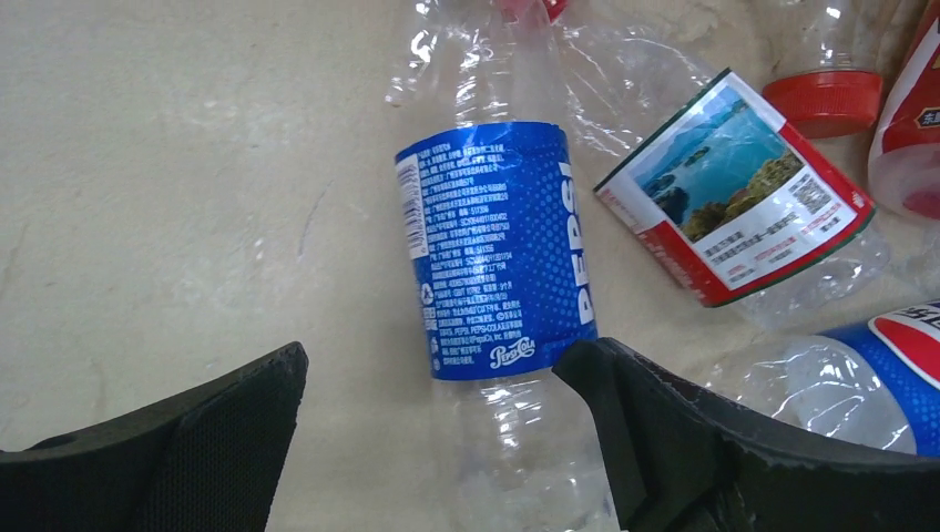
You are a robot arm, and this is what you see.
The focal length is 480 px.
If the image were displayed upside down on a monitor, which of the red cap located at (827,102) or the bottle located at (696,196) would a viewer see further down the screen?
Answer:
the red cap
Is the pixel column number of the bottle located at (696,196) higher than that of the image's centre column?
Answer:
yes
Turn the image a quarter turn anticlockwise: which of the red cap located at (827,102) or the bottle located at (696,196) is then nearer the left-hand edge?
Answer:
the red cap
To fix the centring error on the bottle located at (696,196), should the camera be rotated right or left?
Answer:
right
